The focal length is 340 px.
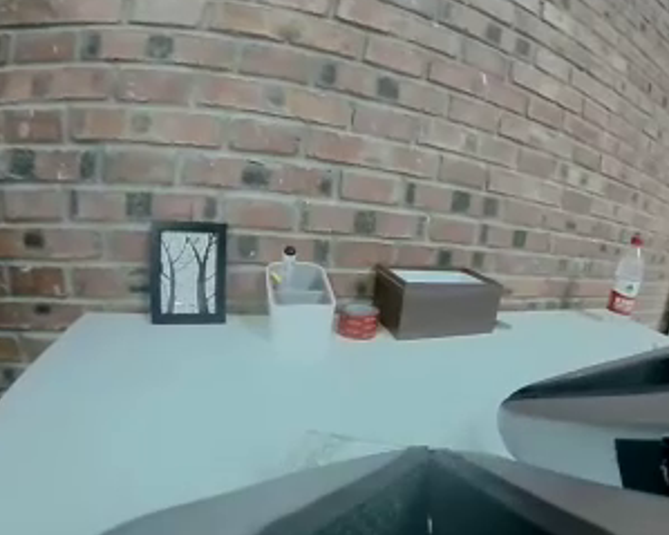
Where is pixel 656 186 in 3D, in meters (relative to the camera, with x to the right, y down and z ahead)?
(0.998, -0.281, 0.750)

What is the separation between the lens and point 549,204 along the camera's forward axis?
664 millimetres

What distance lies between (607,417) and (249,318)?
0.529 meters

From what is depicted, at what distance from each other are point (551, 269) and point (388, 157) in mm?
501

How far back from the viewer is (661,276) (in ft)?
2.838

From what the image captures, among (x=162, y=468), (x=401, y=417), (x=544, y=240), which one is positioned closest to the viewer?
(x=162, y=468)

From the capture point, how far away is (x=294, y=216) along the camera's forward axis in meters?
0.556

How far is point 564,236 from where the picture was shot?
0.697 metres

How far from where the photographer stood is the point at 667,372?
0.291 feet

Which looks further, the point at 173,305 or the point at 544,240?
the point at 544,240

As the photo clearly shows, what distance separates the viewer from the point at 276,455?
276mm

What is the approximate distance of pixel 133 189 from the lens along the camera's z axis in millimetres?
490

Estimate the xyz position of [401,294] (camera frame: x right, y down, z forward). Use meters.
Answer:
(0.100, 0.040, 0.500)

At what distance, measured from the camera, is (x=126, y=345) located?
0.431 metres

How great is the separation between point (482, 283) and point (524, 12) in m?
0.581

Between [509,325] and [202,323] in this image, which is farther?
[509,325]

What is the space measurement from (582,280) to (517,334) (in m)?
0.399

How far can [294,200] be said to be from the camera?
54.9 centimetres

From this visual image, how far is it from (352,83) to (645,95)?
884 millimetres

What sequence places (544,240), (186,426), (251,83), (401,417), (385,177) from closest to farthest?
(186,426) < (401,417) < (251,83) < (385,177) < (544,240)

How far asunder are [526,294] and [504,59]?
530mm

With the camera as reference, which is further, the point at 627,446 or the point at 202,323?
the point at 202,323

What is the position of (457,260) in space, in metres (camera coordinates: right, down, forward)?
(0.244, -0.015, 0.645)
